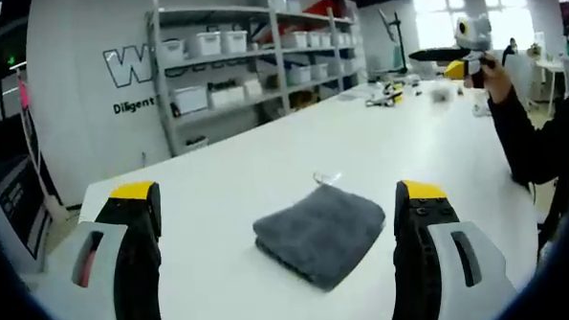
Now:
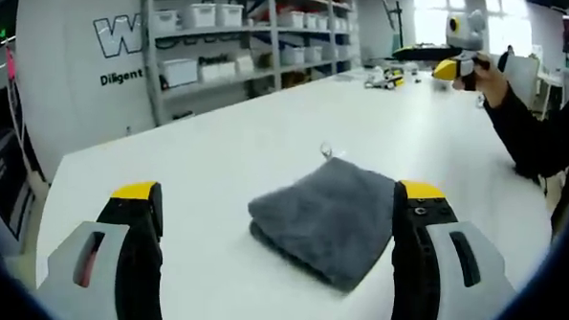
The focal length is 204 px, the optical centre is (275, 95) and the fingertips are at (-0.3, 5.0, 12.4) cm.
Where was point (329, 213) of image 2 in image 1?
[317, 229]
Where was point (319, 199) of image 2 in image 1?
[310, 219]
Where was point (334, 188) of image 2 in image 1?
[322, 210]
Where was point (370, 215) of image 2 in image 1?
[350, 230]
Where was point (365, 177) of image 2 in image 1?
[349, 200]
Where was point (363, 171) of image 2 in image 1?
[348, 194]
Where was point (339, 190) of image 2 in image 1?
[326, 211]
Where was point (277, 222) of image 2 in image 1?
[275, 237]
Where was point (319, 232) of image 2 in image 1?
[306, 243]
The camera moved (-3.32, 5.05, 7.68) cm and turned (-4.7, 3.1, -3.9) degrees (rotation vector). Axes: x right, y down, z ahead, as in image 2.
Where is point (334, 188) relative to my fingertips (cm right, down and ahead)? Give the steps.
Same point in image 1: (322, 210)
Lens distortion: noticeable, but triangulation still works here
With the camera's turn undone = (322, 210) rotated by (4.7, -3.1, 3.9) degrees = (302, 190)
Parallax in x = 302 - 334 = -32 px
Pixels from centre = 302 - 275 = 27 px
Depth = (focal length * move right - pixels from centre * move ahead) / parallax = (204 * (-3.32) - 27 * 7.68) / (-32) = (-677.28 - 207.36) / (-32) = -884.64 / (-32) = 27.6 cm
Right of the camera: about 8.9 cm
Down from the camera: about 14.0 cm
From the fingertips = (right, down, depth) - fingertips = (8.9, 14.0, 27.6) - (-0.3, 5.0, 12.4) = (9.2, 9.0, 15.2) cm
Is that point where the fingertips would close? no
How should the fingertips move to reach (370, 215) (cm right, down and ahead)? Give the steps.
Same point in image 1: (350, 230)
Lens distortion: too large to triangulate
Depth by eye: about 22.5 cm
Right of the camera: about 13.3 cm
Down from the camera: about 16.6 cm
From the fingertips = (right, down, depth) - fingertips = (13.3, 16.6, 22.5) - (-0.3, 5.0, 12.4) = (13.6, 11.6, 10.1) cm
Is that point where the fingertips would close? no
